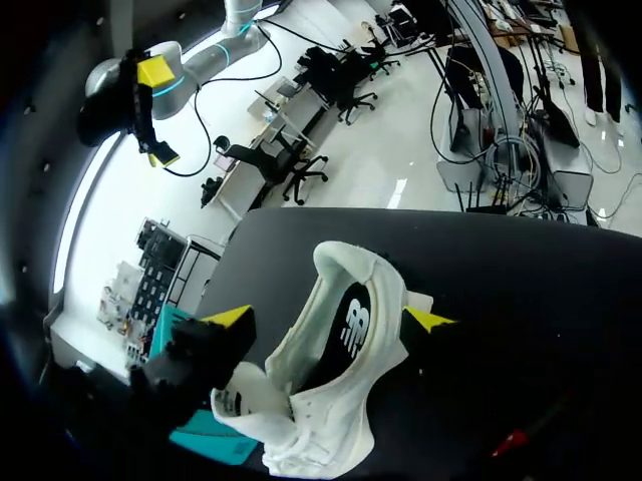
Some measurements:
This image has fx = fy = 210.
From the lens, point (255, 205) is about 320 centimetres away.
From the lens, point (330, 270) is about 18 centimetres away.
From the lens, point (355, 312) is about 19 centimetres away.
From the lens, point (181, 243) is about 222 centimetres away.
